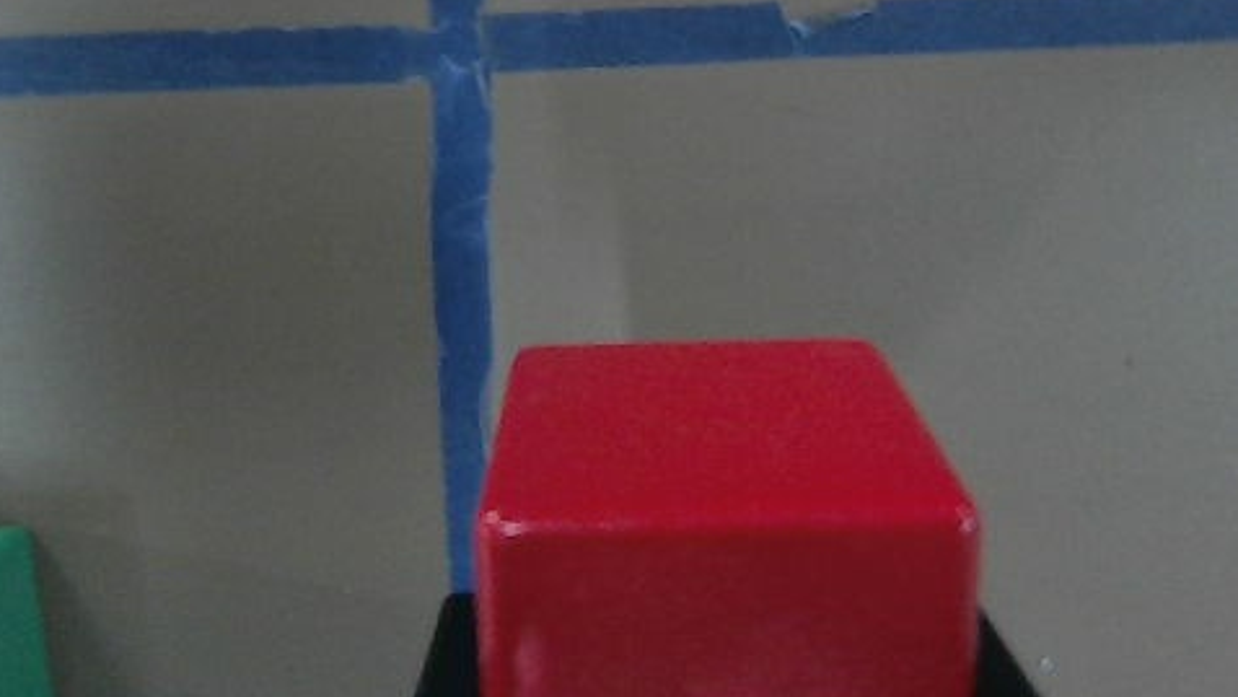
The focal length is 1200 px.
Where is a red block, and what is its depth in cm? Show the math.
Position in the image: (726, 532)
Edges: (480, 592), (975, 592)
Size in pixels = 975 - 480 = 495 px
Physical size: about 4.7 cm
Depth = focal length * physical size / size in pixels = 1200 * 4.7 / 495 = 11.4 cm
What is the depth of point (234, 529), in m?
0.218
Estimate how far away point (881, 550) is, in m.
0.113
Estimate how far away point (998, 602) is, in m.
0.232
